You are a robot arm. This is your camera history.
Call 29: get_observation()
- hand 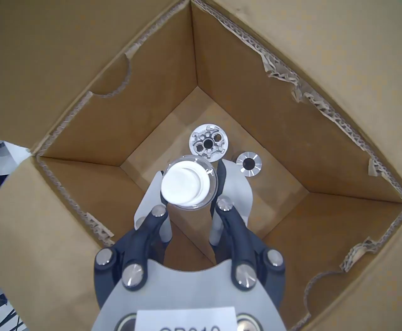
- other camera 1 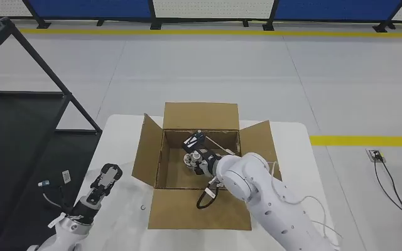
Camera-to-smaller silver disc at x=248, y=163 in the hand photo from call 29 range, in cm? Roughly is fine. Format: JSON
{"estimate_cm": 23}

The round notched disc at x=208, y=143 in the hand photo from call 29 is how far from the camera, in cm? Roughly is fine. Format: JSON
{"estimate_cm": 23}

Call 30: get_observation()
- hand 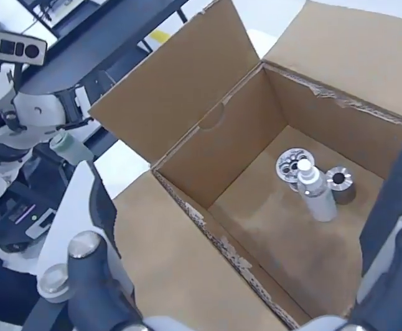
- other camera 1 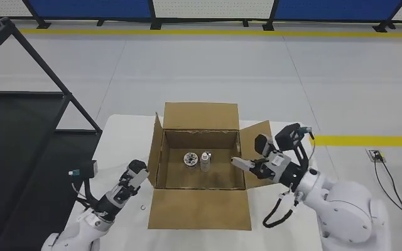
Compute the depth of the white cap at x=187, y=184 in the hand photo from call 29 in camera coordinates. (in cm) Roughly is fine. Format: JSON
{"estimate_cm": 10}

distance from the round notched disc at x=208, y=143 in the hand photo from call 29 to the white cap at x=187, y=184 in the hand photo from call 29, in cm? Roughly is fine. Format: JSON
{"estimate_cm": 15}

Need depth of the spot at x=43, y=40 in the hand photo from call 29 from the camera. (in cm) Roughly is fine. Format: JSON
{"estimate_cm": 10}

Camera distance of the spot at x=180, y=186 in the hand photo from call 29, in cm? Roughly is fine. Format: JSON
{"estimate_cm": 10}

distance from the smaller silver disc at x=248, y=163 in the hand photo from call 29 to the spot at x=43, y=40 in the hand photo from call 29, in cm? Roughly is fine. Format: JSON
{"estimate_cm": 25}

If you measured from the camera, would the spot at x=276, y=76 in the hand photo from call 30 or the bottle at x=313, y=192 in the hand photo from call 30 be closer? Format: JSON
{"estimate": "bottle at x=313, y=192 in the hand photo from call 30"}

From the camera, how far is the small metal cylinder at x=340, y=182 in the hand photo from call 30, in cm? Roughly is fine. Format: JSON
{"estimate_cm": 41}

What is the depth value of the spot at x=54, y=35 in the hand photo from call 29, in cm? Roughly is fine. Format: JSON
{"estimate_cm": 10}

